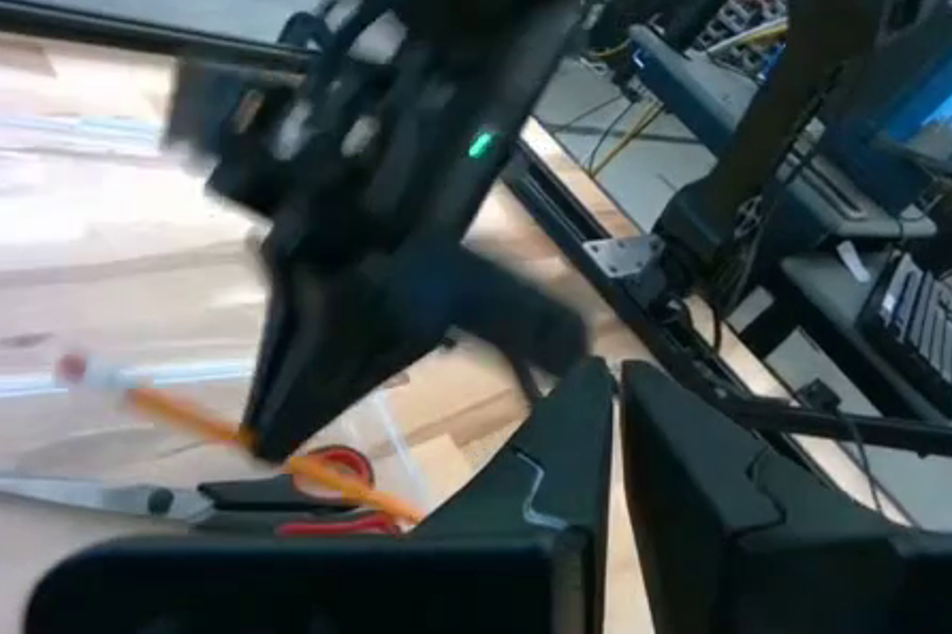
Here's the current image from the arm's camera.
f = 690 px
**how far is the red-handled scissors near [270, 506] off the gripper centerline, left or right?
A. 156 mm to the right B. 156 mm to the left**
B. 156 mm to the left

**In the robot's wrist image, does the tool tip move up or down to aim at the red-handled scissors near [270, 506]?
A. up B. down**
B. down

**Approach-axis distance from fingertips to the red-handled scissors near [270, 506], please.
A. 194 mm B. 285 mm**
A. 194 mm

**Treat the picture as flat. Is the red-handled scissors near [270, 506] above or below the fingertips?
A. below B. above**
A. below

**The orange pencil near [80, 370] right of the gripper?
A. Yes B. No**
B. No

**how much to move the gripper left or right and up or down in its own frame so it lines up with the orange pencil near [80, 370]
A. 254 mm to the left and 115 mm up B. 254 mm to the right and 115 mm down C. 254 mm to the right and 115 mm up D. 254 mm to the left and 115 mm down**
D. 254 mm to the left and 115 mm down

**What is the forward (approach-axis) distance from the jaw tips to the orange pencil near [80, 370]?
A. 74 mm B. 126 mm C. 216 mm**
C. 216 mm

